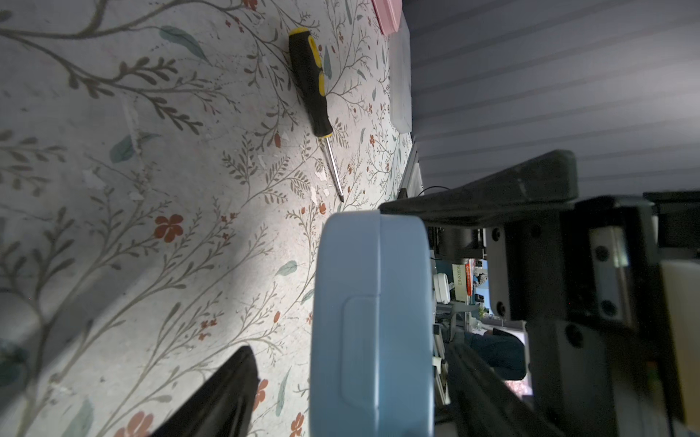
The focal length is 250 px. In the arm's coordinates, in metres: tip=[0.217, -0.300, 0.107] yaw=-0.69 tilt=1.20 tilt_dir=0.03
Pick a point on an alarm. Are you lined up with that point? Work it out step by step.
Alarm: at (371, 322)
Where the gripper would land if lowered vertically: (202, 331)
Error right in the image ≈ -0.020 m (measured parallel to the ground, though from here the point appears right of the landing spot)
Error up in the image ≈ 0.017 m
Image right, in the arm's axes = (cos(yaw), sin(yaw)) = (cos(-0.69), sin(-0.69)) = (0.771, -0.637)
Image up, in the arm's axes = (-sin(yaw), cos(yaw)) = (0.637, 0.771)
Move = error right × image right + error up × image up = -0.020 × (0.771, -0.637) + 0.017 × (0.637, 0.771) = (-0.005, 0.026) m
Target = tip + move = (0.217, -0.300) + (-0.005, 0.026) = (0.212, -0.274) m
Length of the move = √((-0.005)² + 0.026²) = 0.026 m
Lined up (within 0.02 m)? 0.026 ≥ 0.02, so no
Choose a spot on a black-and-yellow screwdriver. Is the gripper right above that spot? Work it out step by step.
Black-and-yellow screwdriver: at (311, 83)
Where the gripper would land if lowered vertically: (202, 331)
Error right in the image ≈ 0.058 m
Error up in the image ≈ 0.178 m
Image right, in the arm's axes = (cos(yaw), sin(yaw)) = (cos(-0.69), sin(-0.69)) = (0.771, -0.637)
Image up, in the arm's axes = (-sin(yaw), cos(yaw)) = (0.637, 0.771)
Move = error right × image right + error up × image up = 0.058 × (0.771, -0.637) + 0.178 × (0.637, 0.771) = (0.158, 0.100) m
Target = tip + move = (0.217, -0.300) + (0.158, 0.100) = (0.375, -0.200) m
Length of the move = √(0.158² + 0.100²) = 0.187 m
Lined up (within 0.02 m)? 0.187 ≥ 0.02, so no
